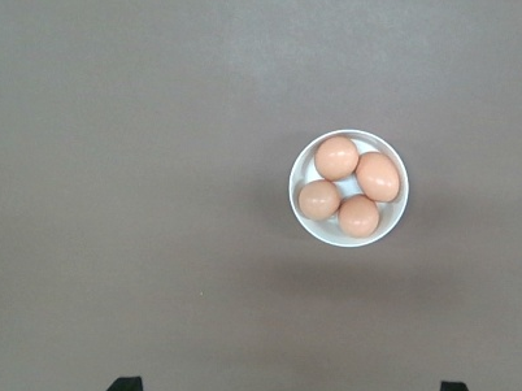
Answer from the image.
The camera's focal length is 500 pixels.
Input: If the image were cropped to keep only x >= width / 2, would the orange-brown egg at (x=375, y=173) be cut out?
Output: No
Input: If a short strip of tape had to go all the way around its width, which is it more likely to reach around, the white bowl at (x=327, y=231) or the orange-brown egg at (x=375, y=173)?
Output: The orange-brown egg
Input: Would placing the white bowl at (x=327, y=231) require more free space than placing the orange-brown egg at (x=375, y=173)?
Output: Yes
